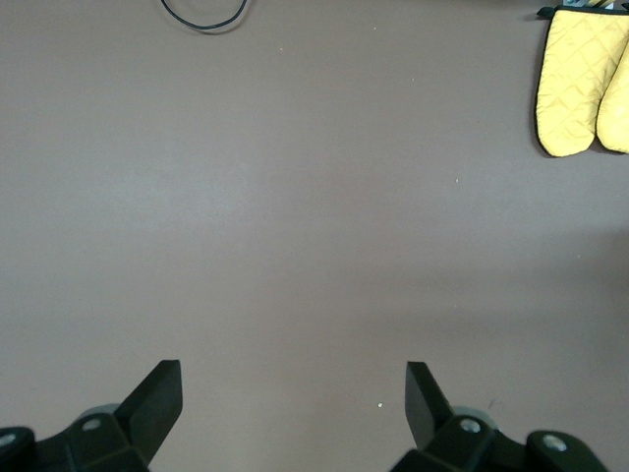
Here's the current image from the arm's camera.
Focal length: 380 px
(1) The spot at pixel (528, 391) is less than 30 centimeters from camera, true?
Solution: No
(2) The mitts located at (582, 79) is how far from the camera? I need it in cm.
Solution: 60.2
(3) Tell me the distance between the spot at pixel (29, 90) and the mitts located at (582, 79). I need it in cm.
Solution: 88.4
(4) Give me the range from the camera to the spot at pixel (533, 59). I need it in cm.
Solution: 61.5
